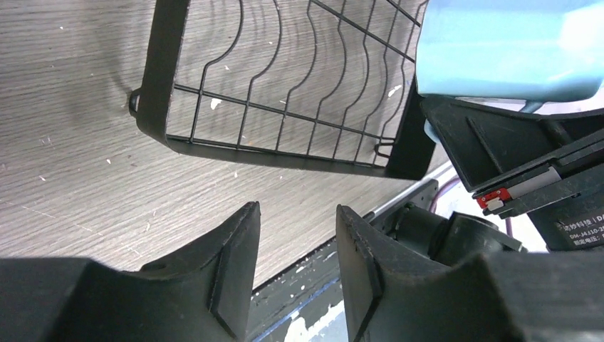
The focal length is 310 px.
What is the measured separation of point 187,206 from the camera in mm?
242

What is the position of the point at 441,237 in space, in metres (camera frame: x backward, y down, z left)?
(-0.399, 0.084, -0.183)

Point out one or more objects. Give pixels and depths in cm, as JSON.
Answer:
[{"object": "table", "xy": [65, 164], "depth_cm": 18.2}, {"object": "dish rack", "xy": [160, 71], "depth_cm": 14.8}, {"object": "blue cup", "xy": [506, 50], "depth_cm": 18.9}]

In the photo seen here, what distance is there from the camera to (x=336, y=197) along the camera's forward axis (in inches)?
14.15

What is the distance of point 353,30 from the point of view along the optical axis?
0.303 m

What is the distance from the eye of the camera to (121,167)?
0.667ft

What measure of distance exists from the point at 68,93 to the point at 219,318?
0.555 ft

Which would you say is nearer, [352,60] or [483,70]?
[483,70]

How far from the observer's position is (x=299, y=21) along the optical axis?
0.854 feet

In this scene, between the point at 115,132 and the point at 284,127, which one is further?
the point at 284,127

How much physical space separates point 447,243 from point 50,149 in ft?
1.304

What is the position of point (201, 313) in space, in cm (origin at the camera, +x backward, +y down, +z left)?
(-6.5, 3.0, 2.1)

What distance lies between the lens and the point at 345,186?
0.365 m

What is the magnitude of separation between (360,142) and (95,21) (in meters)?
0.268

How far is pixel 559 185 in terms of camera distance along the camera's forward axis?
0.179 m

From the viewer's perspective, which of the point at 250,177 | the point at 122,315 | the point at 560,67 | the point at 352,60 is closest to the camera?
the point at 122,315

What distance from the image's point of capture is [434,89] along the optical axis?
22.6 cm

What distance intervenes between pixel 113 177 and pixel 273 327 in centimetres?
24.5
